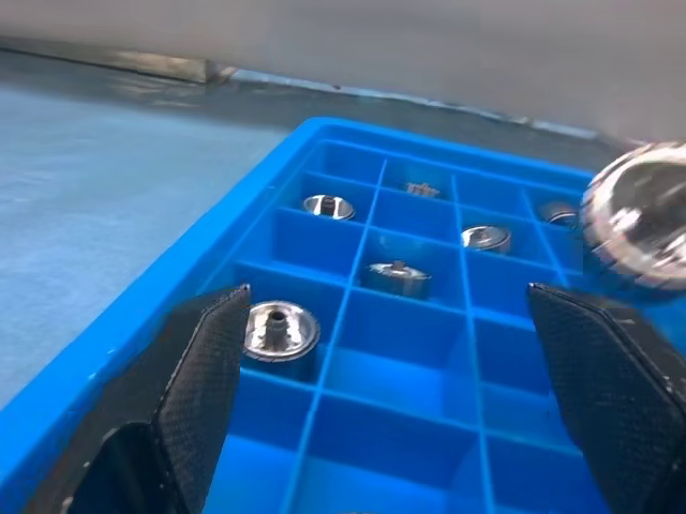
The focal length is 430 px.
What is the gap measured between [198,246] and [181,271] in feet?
0.053

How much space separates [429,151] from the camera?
1.018 ft

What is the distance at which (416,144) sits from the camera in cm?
30.9

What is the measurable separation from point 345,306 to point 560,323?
0.099 metres

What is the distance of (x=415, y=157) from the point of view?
0.312 meters

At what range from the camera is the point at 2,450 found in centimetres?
8.1

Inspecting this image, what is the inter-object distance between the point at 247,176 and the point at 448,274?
116 mm

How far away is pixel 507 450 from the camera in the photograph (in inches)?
4.92

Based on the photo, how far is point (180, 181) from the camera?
1.034 ft

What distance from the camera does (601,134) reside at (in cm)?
60.4

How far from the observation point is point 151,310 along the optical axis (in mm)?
120

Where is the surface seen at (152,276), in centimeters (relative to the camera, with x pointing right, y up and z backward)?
(-6.0, -0.5, -13.3)

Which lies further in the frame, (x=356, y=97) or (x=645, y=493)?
(x=356, y=97)

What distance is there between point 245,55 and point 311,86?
9.7 cm

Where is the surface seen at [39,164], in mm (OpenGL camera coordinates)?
(-225, 73, -308)

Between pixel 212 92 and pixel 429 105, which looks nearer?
pixel 212 92

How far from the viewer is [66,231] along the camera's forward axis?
240mm

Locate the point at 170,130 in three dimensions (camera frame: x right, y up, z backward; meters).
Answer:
(-0.168, 0.129, -0.408)

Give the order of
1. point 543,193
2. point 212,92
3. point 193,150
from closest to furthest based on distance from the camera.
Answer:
1. point 543,193
2. point 193,150
3. point 212,92

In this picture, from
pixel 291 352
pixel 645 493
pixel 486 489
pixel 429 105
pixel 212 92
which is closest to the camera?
pixel 645 493

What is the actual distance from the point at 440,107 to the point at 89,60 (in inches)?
19.35

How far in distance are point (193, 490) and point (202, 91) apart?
0.548m
